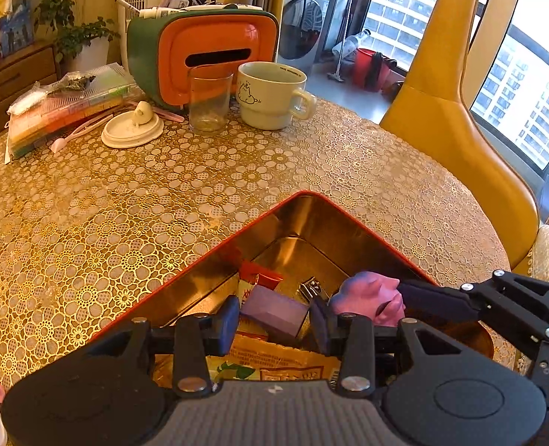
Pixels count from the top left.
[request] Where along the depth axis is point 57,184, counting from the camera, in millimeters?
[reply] About 243 mm.
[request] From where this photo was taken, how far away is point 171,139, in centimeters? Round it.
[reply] 32 cm or so.
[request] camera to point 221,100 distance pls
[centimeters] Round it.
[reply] Roughly 31 cm from the viewpoint.
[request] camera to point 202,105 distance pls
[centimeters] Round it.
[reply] Maybe 30 cm.
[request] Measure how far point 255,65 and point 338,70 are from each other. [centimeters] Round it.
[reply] Roughly 222 cm in a straight line.
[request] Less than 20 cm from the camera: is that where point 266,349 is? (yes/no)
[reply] Yes.
